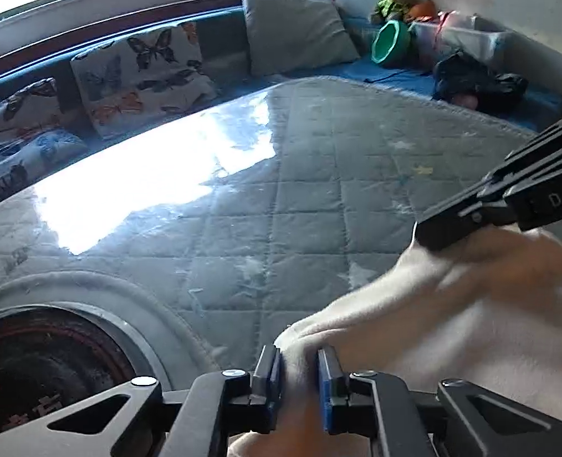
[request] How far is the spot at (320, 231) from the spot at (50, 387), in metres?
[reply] That's roughly 0.216 m.
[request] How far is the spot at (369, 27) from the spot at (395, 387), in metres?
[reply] That's roughly 2.402 m.
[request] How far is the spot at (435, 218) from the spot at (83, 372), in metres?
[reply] That's roughly 0.216 m.
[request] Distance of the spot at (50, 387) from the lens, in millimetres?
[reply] The camera is 206 mm from the spot at (50, 387).
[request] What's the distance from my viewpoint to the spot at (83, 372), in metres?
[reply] Its depth is about 0.215 m.
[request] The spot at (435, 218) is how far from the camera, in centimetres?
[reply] About 19.5 cm.
